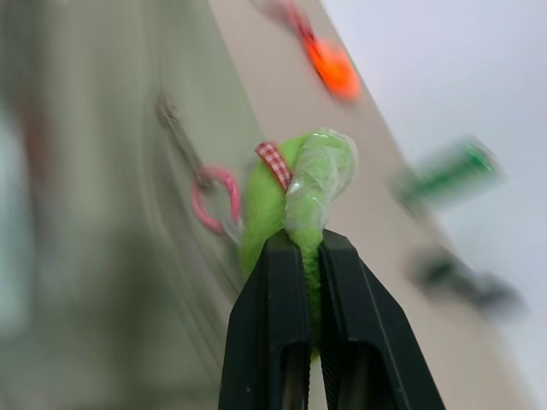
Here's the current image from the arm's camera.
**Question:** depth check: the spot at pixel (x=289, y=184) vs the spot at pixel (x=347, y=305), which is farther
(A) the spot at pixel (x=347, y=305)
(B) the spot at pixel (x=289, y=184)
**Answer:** B

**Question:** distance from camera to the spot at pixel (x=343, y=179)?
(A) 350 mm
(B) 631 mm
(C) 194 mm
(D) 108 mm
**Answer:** D

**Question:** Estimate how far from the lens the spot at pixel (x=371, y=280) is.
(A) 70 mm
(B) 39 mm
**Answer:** A

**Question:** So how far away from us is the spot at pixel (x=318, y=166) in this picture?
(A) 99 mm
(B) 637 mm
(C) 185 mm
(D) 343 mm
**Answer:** A

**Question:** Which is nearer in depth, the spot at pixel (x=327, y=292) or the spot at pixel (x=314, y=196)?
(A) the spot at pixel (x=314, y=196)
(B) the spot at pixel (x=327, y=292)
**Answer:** B

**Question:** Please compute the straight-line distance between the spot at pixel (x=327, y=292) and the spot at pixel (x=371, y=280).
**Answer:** 9 mm

